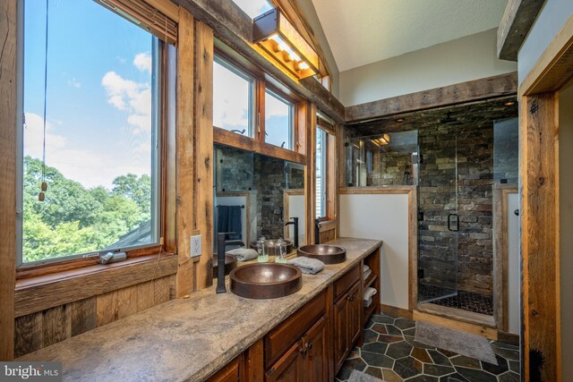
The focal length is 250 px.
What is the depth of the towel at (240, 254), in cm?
175.8
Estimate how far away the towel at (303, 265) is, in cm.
169.0
